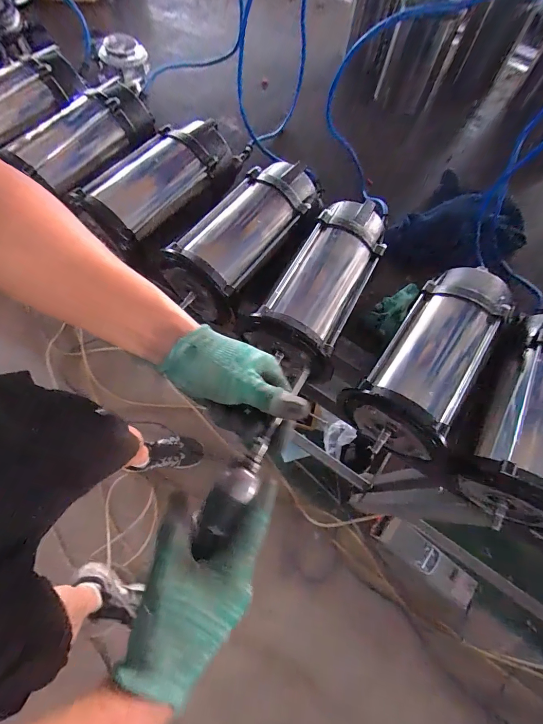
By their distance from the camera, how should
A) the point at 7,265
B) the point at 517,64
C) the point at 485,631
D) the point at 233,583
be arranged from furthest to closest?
the point at 485,631, the point at 517,64, the point at 7,265, the point at 233,583

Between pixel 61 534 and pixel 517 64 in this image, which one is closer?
pixel 517 64

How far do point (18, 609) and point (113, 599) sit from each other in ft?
2.063

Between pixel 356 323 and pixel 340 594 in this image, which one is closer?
pixel 356 323

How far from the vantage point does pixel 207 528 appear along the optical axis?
0.303 meters

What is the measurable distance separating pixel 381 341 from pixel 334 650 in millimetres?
1108

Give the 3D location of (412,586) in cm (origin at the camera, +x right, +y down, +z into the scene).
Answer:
(44.1, 70.4, 105.1)

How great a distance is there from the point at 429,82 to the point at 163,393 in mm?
1234

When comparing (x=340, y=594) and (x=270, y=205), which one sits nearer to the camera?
(x=270, y=205)

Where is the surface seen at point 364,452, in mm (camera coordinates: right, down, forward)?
(331, 324, 1195)

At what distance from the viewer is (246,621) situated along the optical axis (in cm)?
113.3

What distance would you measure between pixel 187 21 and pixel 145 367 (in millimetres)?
1054

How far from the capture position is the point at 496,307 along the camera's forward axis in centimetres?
41.6

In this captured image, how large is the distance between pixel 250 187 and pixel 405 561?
115.7 cm

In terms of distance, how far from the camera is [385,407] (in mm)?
374

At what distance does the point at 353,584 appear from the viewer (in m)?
1.115

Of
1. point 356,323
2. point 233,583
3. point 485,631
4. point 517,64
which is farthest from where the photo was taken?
point 485,631

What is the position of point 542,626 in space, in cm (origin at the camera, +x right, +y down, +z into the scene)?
(78.9, 77.0, 97.4)

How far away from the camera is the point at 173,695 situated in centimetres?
23.2

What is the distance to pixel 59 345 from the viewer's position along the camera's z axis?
4.582ft

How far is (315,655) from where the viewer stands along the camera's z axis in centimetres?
108.9

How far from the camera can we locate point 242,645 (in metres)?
1.113

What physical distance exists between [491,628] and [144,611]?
50.21 inches
